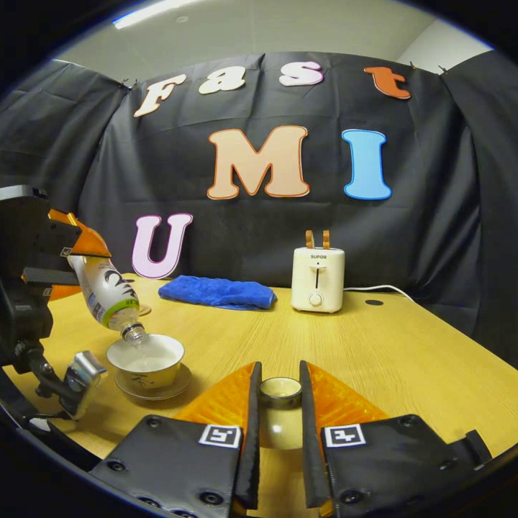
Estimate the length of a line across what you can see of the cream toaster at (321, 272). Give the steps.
Actual size ≈ 13.4 cm
Edges: (292, 270), (344, 274)
Size in the image = sqrt((344 - 292)^2 + (274 - 270)^2) = 52 px
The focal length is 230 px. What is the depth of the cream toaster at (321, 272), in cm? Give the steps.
Distance from the camera = focal length * actual size / size in the image = 230 * 13.4 / 52 = 59.3 cm
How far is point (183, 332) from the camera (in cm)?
41.4
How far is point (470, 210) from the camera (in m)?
0.683
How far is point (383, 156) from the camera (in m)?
0.736
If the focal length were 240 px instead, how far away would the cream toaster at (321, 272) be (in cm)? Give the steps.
Distance from the camera = focal length * actual size / size in the image = 240 * 13.4 / 52 = 61.8 cm
